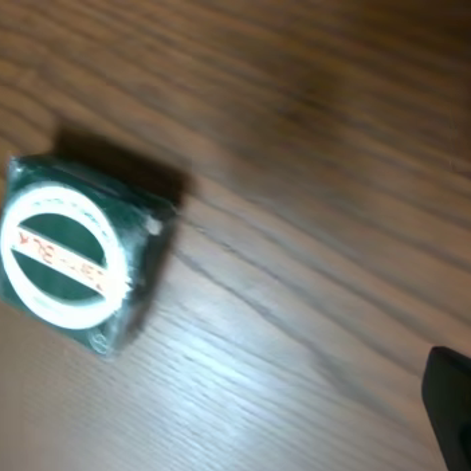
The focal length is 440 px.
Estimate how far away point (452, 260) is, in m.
0.142
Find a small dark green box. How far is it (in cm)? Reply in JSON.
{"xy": [86, 228], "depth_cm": 15.8}
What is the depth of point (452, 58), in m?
0.130
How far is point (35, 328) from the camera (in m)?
0.212
